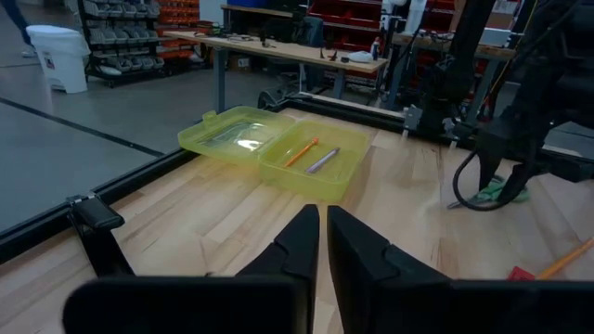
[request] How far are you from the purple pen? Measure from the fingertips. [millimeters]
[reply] 398
